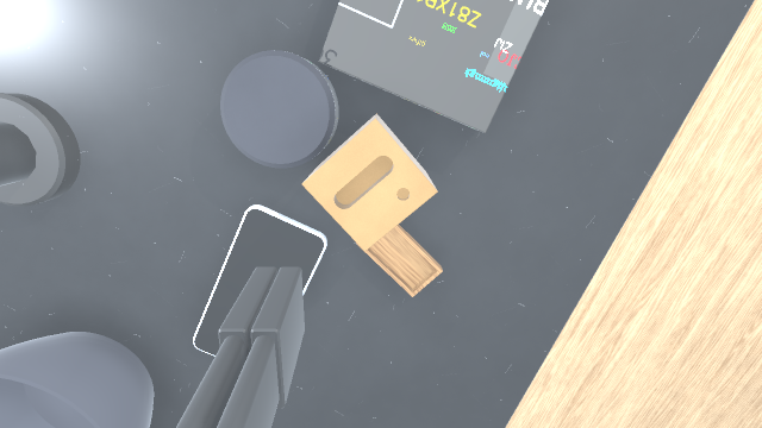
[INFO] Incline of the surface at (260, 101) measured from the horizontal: 0 degrees
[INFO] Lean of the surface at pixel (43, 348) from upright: 14 degrees
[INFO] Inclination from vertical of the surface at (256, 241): 90 degrees
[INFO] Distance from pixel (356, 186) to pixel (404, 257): 0.11m
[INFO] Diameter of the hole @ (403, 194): 0.01m
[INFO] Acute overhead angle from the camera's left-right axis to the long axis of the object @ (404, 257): 46 degrees
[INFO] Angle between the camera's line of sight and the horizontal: 74 degrees
